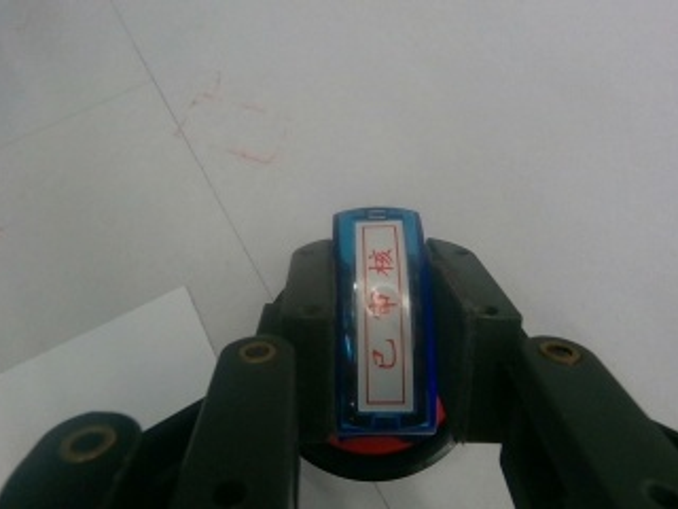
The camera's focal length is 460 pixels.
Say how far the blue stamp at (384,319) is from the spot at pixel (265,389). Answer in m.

roughly 0.030 metres

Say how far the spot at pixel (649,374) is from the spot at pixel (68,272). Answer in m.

roughly 0.200 metres

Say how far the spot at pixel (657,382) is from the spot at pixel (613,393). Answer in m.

roughly 0.108 metres

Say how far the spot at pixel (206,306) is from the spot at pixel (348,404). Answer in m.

roughly 0.088 metres

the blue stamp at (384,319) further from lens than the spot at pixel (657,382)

no

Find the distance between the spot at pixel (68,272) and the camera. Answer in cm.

roughly 16.4 centimetres

